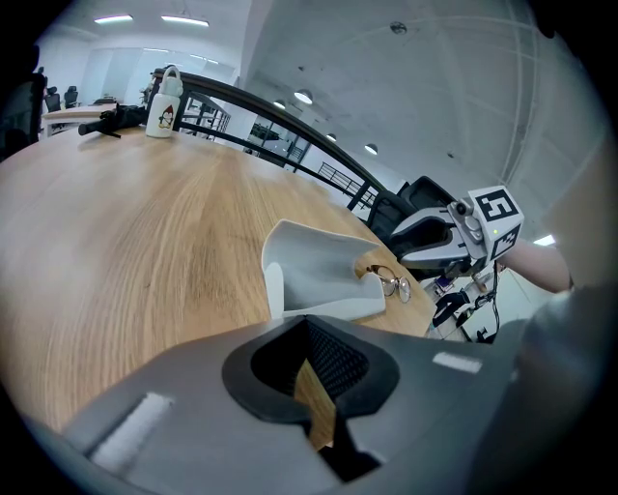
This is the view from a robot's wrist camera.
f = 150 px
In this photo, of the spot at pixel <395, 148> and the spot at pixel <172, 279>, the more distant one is the spot at pixel <395, 148>.
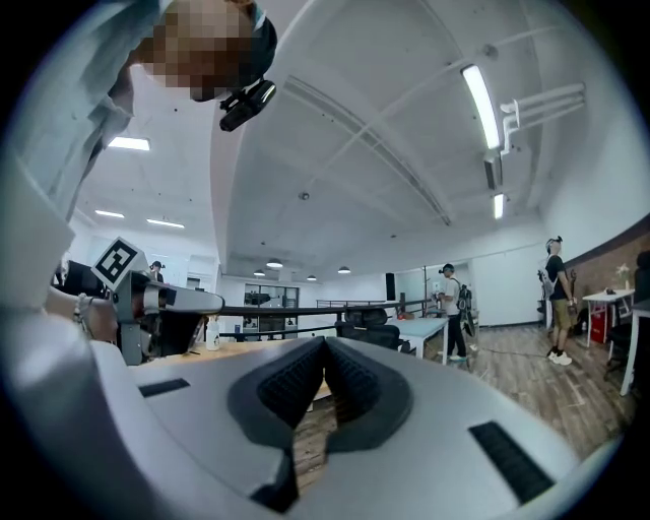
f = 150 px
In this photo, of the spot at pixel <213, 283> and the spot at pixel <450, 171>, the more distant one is the spot at pixel <213, 283>.
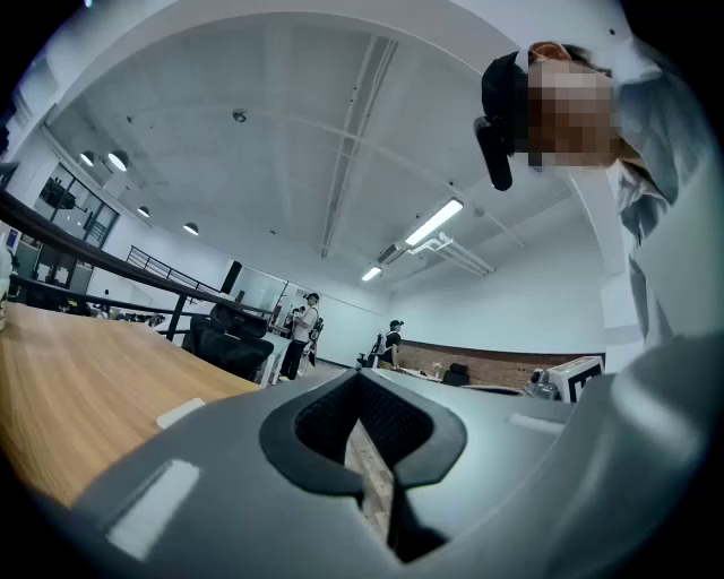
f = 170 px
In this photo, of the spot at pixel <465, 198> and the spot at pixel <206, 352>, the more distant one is the spot at pixel <465, 198>.
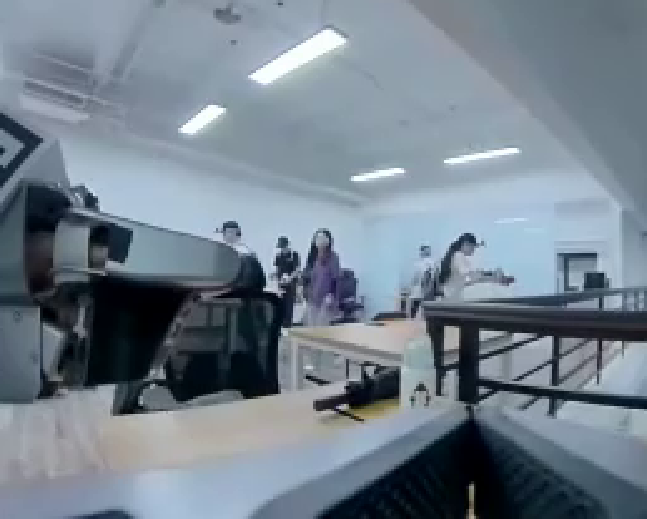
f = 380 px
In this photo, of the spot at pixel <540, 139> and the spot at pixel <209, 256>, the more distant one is the spot at pixel <540, 139>.
